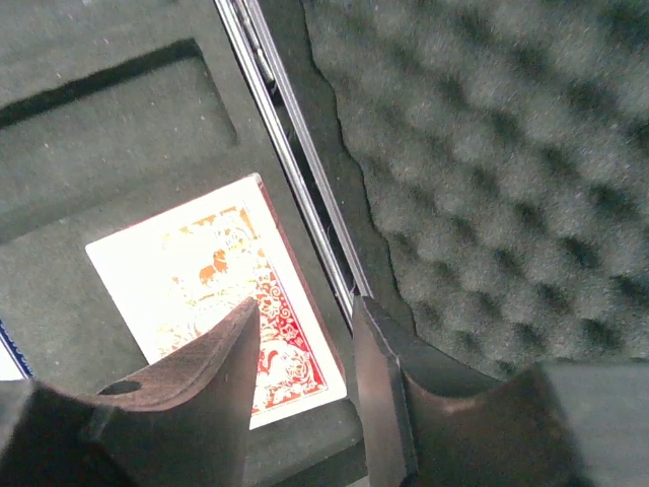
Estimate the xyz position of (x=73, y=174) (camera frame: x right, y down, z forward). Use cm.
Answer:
(-9.9, -2.7, 17.0)

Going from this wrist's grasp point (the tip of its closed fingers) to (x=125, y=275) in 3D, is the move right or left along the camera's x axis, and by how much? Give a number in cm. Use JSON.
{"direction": "left", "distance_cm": 6.5}

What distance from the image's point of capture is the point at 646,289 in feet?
0.487

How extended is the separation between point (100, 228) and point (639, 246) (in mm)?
183

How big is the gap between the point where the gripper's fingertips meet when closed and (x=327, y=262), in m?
0.031

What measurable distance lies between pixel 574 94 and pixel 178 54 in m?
0.136

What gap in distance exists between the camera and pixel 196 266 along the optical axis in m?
0.158

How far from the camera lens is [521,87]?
0.459ft

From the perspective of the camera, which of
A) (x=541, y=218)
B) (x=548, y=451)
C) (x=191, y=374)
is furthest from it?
(x=541, y=218)

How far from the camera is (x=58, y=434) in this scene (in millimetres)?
36

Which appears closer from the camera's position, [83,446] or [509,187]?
[83,446]

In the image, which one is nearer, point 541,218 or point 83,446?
point 83,446

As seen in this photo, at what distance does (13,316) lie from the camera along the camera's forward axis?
0.155 m

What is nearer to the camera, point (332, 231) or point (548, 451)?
point (548, 451)

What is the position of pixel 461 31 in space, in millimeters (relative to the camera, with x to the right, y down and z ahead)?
(43, -67, 140)

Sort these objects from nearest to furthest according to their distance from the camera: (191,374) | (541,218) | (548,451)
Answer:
(548,451)
(191,374)
(541,218)

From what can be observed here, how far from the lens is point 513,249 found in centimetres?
16.1

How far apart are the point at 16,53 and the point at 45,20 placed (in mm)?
16

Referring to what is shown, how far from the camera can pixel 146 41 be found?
14.9cm

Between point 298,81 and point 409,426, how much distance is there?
12.8cm

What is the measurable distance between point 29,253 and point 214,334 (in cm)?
9.3

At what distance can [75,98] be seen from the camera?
0.165 m

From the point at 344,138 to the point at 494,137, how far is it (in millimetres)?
53

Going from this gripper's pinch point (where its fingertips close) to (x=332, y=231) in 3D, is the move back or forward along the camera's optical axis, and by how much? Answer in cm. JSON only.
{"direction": "forward", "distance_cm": 2.4}

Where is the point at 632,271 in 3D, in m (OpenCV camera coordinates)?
(0.102, 0.009, 0.148)

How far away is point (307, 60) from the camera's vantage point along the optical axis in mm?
163

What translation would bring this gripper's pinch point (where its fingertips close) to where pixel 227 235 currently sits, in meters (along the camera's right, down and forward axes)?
(-0.029, -0.023, 0.009)
